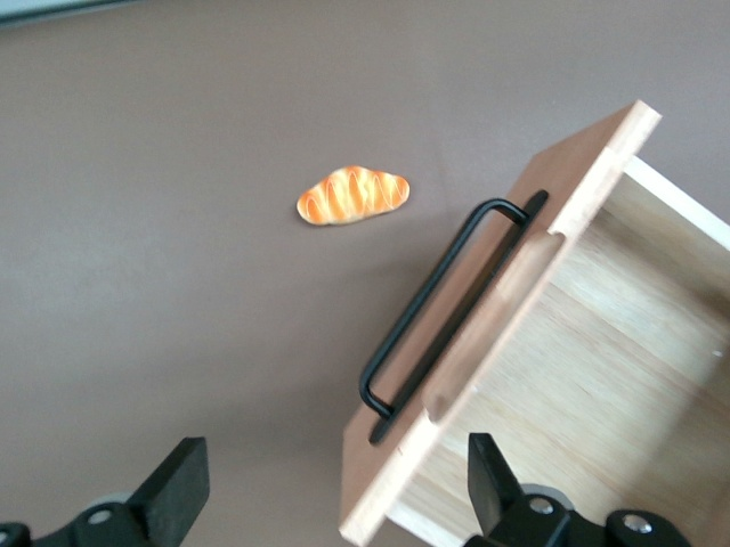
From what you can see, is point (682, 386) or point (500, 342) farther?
point (682, 386)

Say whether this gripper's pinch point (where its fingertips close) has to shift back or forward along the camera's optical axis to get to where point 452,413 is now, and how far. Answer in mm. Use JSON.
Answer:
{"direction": "forward", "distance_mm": 91}

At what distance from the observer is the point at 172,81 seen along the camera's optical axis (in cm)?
52.7

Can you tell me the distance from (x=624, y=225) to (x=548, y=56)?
12.28 inches

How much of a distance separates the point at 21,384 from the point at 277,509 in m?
0.351

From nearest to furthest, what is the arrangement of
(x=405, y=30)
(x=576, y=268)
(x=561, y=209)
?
1. (x=561, y=209)
2. (x=576, y=268)
3. (x=405, y=30)

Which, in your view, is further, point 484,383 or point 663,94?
point 663,94

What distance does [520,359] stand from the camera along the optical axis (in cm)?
35.5

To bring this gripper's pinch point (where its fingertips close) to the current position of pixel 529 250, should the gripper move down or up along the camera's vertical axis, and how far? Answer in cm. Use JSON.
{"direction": "up", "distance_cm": 7.0}

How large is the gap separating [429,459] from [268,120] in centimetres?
41.8

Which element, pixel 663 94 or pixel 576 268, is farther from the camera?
pixel 663 94

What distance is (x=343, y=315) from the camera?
1.803ft

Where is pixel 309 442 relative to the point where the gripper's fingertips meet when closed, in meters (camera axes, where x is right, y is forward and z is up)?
(-0.062, 0.393, -0.153)

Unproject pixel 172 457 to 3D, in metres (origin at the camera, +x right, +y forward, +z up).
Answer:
(-0.058, 0.130, -0.053)

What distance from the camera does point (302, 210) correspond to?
1.695 ft

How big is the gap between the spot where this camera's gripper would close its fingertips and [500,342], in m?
0.128

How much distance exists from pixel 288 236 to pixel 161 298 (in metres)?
0.172

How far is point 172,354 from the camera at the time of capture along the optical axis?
21.36 inches

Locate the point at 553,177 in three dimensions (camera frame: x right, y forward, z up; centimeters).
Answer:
(13.0, 30.9, 7.2)

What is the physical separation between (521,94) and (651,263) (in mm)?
296

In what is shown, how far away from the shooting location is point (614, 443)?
36.1 centimetres

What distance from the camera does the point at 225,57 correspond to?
528 millimetres

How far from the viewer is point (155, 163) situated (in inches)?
20.87

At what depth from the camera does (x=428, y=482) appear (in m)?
0.346

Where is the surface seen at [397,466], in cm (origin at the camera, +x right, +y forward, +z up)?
(1.7, 25.3, -10.7)

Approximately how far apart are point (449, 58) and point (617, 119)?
33.1cm

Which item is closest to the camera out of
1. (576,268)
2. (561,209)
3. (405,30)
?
(561,209)
